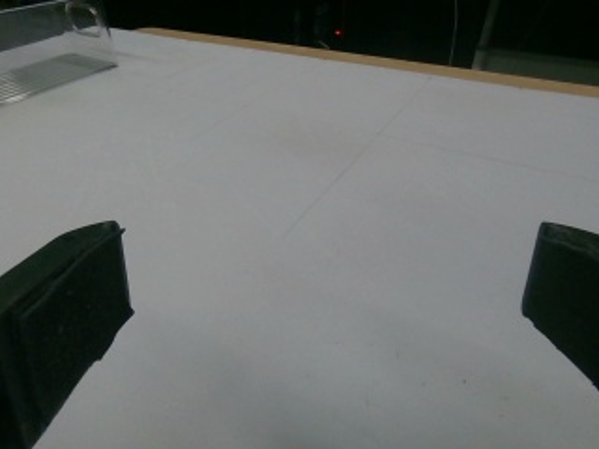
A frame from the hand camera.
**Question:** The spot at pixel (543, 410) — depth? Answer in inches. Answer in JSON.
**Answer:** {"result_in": 5.5}

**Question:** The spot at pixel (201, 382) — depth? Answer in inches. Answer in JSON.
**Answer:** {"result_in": 5.8}

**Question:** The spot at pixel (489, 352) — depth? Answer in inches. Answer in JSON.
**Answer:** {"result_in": 6.2}

